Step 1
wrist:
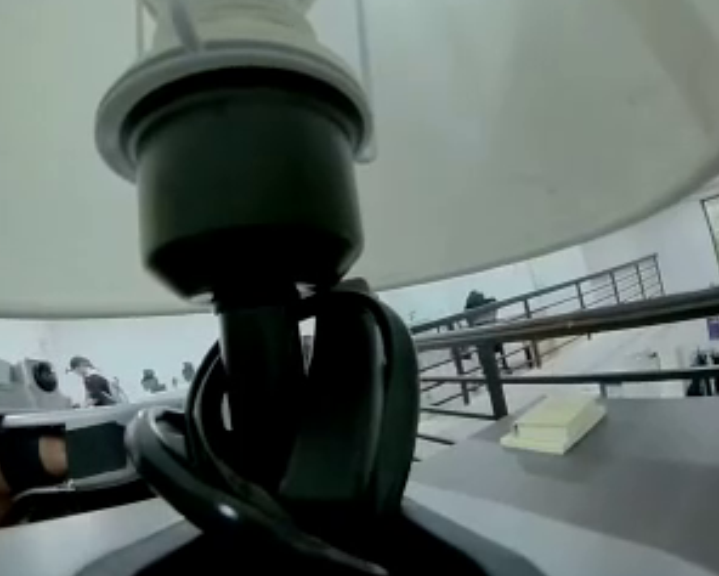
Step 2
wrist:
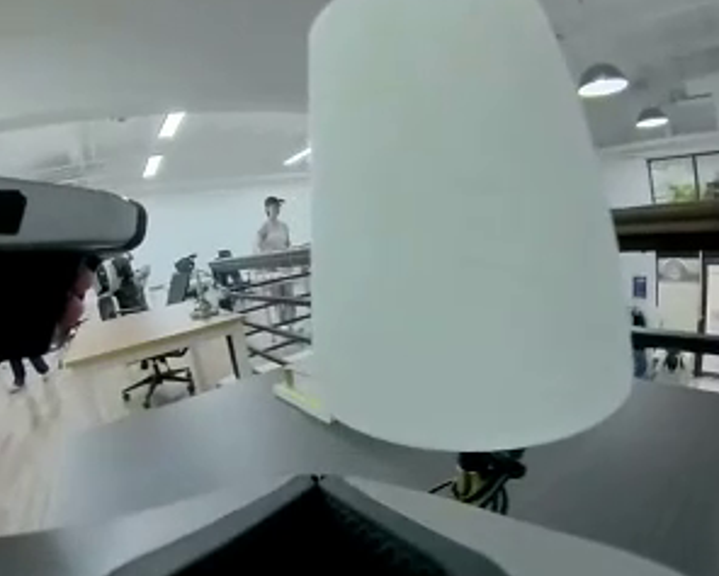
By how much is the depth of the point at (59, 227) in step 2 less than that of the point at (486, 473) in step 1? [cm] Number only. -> 66.8
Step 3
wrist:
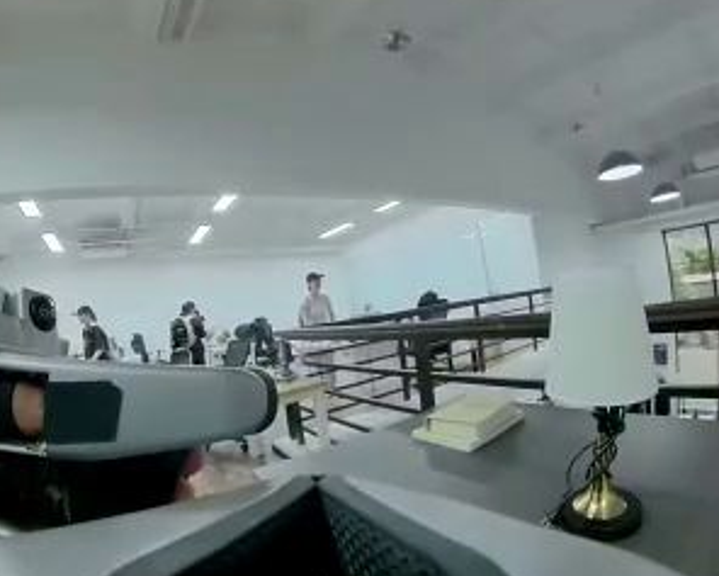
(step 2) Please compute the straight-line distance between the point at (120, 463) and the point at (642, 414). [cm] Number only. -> 80.2
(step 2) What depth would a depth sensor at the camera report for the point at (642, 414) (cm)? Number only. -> 45.4
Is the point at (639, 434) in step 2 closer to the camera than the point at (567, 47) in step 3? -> Yes.
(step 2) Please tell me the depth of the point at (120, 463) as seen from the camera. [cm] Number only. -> 47.4
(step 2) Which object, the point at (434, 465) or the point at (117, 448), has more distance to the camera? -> point at (117, 448)
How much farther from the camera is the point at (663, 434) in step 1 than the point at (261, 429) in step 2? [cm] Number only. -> 13.7
